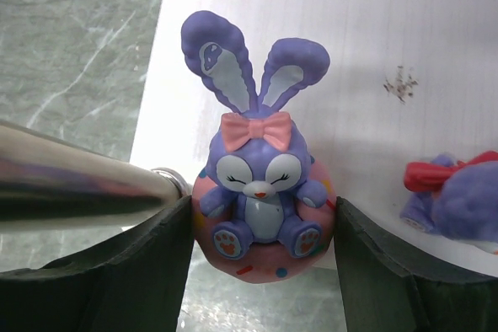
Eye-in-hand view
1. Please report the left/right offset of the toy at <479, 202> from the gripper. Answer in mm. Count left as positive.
-69
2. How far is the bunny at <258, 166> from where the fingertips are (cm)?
4
